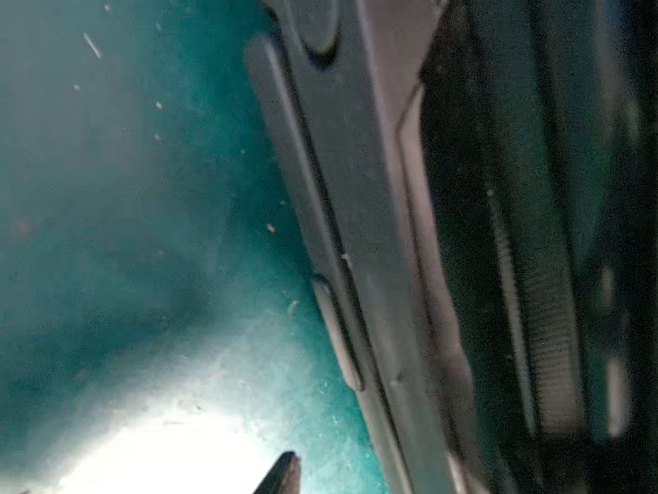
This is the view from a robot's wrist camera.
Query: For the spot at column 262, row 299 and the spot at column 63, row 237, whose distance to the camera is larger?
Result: The spot at column 262, row 299.
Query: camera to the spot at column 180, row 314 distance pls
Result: 11.4 centimetres.
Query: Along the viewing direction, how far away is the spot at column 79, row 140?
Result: 9.8 centimetres.
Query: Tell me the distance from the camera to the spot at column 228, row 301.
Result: 11.9 centimetres.
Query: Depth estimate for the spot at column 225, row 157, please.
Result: 11.2 centimetres.
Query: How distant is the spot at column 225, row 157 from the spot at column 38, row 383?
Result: 6.4 centimetres.
